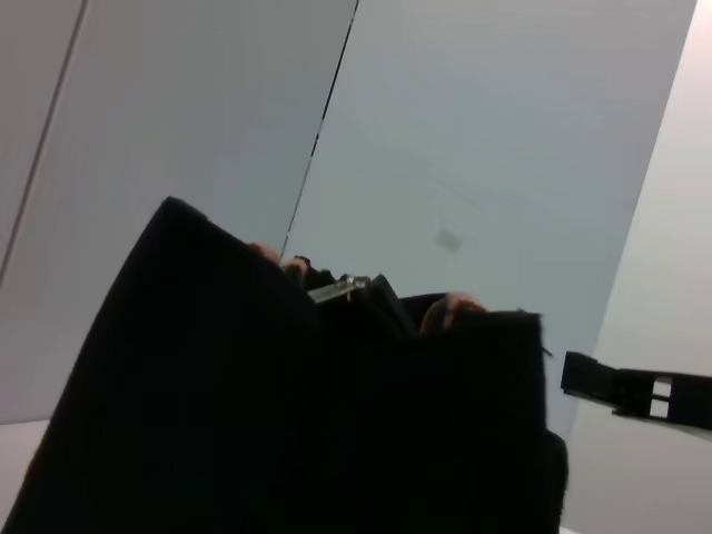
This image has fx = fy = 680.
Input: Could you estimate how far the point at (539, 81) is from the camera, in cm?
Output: That's 84.1 centimeters.
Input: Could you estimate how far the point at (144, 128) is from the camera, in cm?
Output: That's 59.6 centimeters.
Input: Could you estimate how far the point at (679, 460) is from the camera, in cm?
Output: That's 169.3 centimeters.
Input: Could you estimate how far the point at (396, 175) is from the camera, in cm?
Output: That's 87.6 centimeters.
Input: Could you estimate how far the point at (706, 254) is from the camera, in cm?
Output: That's 186.0 centimeters.
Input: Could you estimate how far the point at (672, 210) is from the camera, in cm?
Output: That's 186.8 centimeters.
